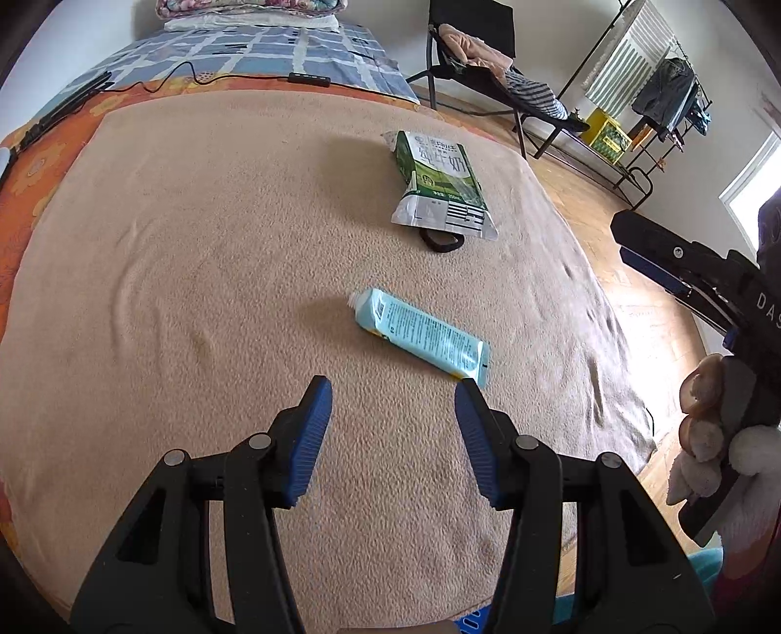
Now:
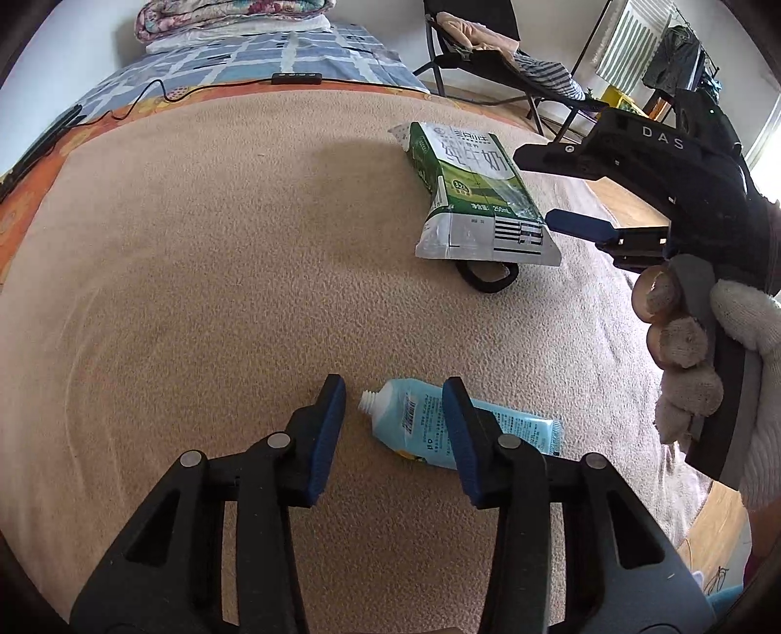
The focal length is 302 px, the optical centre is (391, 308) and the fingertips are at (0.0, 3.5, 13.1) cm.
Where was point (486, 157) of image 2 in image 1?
[451, 161]
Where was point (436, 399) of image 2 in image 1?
[398, 306]
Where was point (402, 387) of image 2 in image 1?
[376, 293]
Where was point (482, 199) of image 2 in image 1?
[441, 189]
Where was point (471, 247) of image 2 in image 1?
[430, 219]
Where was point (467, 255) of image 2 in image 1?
[427, 225]
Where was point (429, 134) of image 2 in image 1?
[410, 140]
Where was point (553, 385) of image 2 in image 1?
[484, 319]
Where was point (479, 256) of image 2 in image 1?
[435, 226]
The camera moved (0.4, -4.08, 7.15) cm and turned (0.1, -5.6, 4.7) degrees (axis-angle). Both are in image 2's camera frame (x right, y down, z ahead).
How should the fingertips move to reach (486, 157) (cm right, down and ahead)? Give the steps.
In image 1: (451, 161)
Lens distortion: too large to triangulate
Estimated depth ~ 19.4 cm
Right of the camera ~ 7.0 cm
Down from the camera ~ -11.1 cm
Offset = (right, down, depth) - fingertips = (7.0, -11.1, 19.4) - (0.0, 3.5, 13.1) = (7.0, -14.6, 6.3) cm
Between the fingers? no
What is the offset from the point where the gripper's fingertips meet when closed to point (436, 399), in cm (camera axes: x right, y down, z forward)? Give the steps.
In image 1: (398, 306)
Lens distortion: small
Corrected for the turn = (398, 306) rotated by (-0.1, 5.6, -4.7) degrees = (427, 305)
Shift in y = 305 - 399 = -94 px
Pixels from centre = 305 - 308 = -3 px
Depth = (focal length * move down - pixels from centre * move ahead) / shift = (302 * (-4.08) - (-3) * 7.15) / (-94) = (-1232.16 - (-21.45)) / (-94) = -1210.71 / (-94) = 12.9 cm
Right of the camera ~ 2.0 cm
Down from the camera ~ 4.1 cm
Offset = (right, down, depth) - fingertips = (2.0, 4.1, 12.9) - (0.0, 3.5, 13.1) = (2.0, 0.6, -0.2) cm
Between the fingers? maybe
